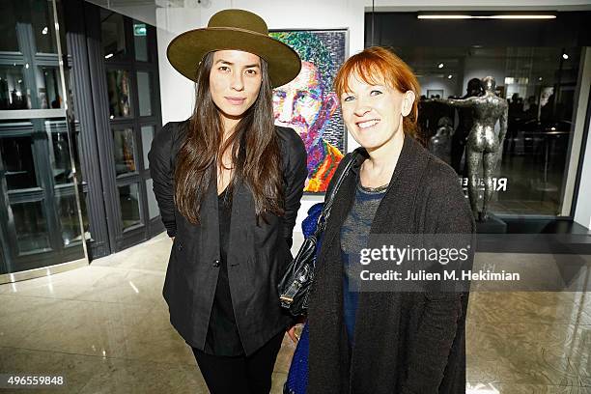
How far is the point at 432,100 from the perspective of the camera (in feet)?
12.7

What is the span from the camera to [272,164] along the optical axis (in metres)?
1.30

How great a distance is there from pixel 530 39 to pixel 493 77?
446 mm

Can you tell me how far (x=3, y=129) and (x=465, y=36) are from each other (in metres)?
4.17

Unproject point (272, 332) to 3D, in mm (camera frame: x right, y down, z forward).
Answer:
(-80, 478, 1365)

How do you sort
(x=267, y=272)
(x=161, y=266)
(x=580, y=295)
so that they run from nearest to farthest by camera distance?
(x=267, y=272)
(x=580, y=295)
(x=161, y=266)

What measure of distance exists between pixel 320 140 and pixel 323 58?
72cm

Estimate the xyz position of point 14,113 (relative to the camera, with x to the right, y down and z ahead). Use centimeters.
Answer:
(-237, -70, 327)

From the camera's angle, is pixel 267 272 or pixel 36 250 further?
pixel 36 250

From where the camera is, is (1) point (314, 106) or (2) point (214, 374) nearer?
(2) point (214, 374)

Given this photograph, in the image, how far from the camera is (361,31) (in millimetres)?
3148

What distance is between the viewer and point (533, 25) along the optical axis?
11.7ft

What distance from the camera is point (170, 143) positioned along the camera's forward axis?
53.7 inches

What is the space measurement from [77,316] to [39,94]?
1.95 meters

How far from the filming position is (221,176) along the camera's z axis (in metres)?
1.31

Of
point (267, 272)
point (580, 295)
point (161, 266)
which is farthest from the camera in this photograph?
point (161, 266)

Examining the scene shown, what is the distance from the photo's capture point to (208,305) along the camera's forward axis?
1.26 m

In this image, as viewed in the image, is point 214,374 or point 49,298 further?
point 49,298

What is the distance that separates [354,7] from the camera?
3096 millimetres

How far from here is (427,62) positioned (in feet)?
12.4

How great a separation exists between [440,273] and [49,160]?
3.70 m

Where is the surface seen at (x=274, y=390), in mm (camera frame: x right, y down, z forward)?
(-112, 1048, 2098)

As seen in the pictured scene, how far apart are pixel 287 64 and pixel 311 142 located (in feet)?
7.36
